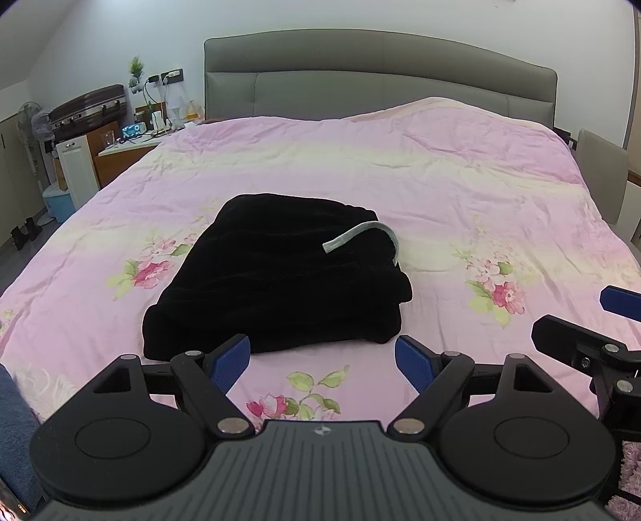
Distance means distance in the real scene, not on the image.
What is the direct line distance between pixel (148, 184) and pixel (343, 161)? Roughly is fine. roughly 563 mm
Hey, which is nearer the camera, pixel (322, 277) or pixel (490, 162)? pixel (322, 277)
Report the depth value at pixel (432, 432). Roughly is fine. roughly 60 mm
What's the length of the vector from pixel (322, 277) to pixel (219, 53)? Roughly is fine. roughly 1604 mm
